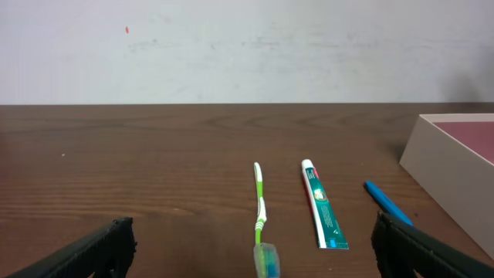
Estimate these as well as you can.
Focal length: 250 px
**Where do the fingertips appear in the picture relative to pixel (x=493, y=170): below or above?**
below

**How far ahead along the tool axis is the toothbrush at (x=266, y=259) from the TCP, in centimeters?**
10.2 cm

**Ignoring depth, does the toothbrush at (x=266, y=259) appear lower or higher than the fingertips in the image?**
lower

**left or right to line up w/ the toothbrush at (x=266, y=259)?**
right

